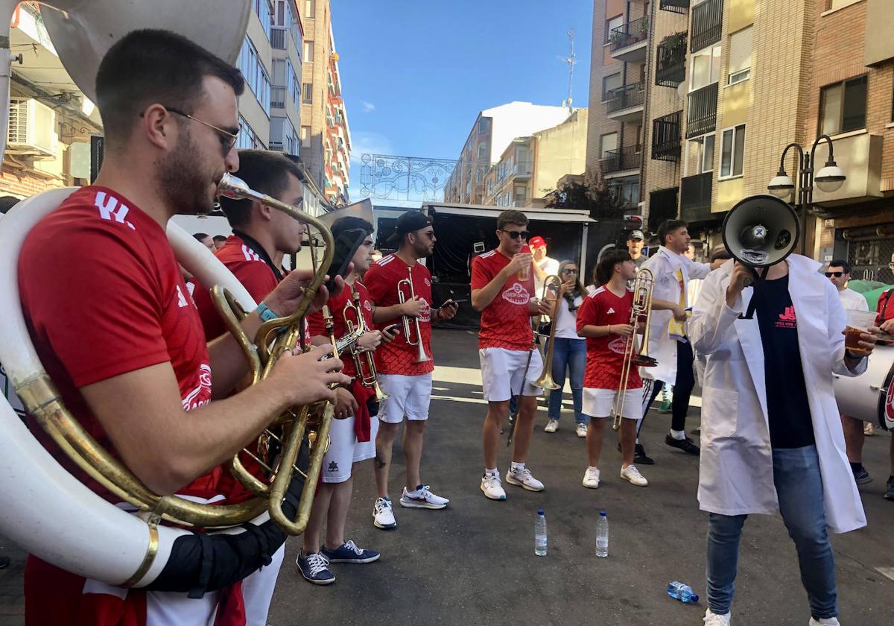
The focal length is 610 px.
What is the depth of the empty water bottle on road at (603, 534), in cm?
385.5
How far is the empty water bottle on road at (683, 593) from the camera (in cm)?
332.6
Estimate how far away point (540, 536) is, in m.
3.84
